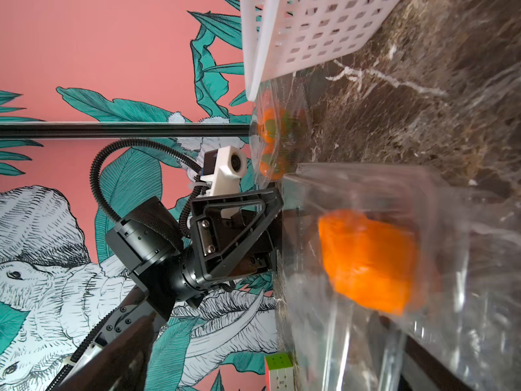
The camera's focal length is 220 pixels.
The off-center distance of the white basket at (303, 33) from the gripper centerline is 3 cm to the right.
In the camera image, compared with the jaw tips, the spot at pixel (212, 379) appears lower.
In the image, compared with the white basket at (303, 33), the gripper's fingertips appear lower.
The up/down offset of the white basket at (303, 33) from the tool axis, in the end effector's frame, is 12 cm up.
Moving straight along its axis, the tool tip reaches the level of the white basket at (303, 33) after 12 cm.
